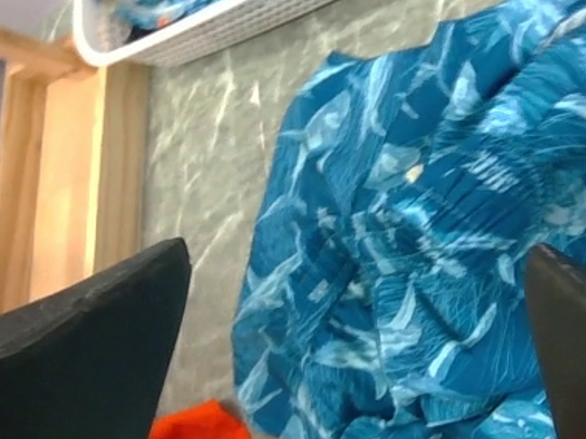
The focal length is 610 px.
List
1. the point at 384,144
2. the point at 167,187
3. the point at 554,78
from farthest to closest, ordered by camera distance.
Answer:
the point at 167,187
the point at 384,144
the point at 554,78

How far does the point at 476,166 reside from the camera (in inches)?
7.48

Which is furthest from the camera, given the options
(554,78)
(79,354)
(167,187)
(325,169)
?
(167,187)

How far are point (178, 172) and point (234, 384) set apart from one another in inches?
8.93

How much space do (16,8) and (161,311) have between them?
890mm

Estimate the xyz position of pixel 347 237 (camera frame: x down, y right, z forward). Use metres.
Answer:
(0.011, 0.034, 0.373)

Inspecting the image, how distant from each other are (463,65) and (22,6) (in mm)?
761

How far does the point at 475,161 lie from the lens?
19.2 centimetres

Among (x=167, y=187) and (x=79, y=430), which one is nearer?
(x=79, y=430)

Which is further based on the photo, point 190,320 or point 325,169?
point 190,320

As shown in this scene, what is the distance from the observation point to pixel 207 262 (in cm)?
59.1

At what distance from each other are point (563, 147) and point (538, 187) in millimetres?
15

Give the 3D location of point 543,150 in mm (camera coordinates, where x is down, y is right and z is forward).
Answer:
(-22, 79, 182)

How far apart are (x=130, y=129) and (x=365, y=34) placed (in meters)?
0.298

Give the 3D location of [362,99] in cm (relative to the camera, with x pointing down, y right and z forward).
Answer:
(-9.3, 5.4, 46.3)

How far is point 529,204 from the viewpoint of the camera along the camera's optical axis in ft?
0.613

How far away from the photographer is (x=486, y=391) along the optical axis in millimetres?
274

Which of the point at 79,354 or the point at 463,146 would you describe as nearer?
the point at 79,354

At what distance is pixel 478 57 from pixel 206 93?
0.362 m

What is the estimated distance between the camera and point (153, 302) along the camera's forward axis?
0.135 m

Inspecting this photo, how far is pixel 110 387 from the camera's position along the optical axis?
0.116 metres

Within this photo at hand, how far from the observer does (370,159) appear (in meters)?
0.438

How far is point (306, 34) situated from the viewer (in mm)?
538
